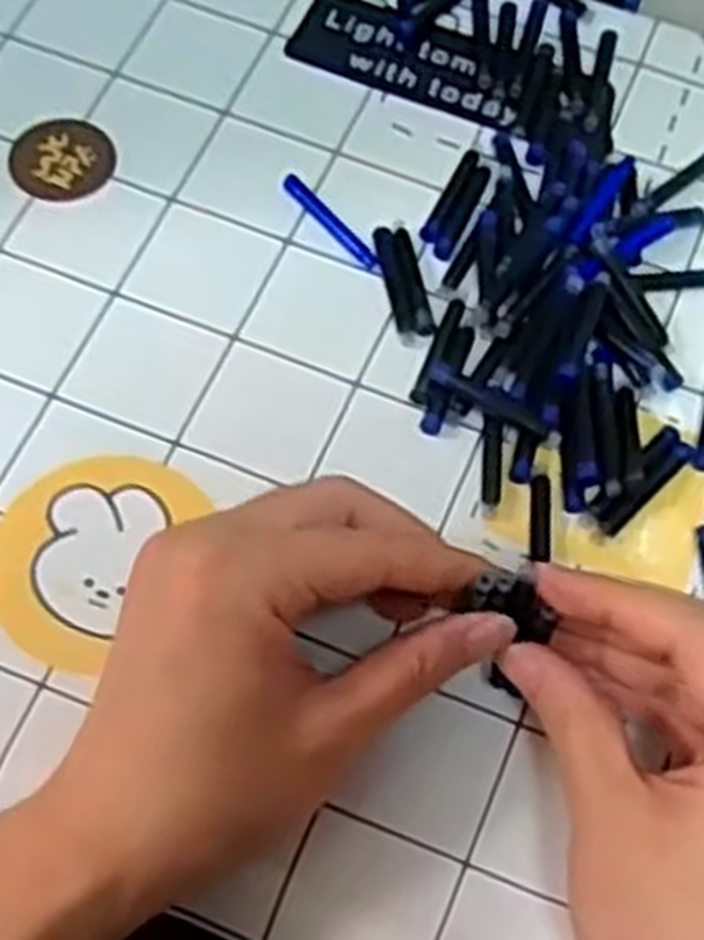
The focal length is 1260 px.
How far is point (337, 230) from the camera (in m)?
0.475
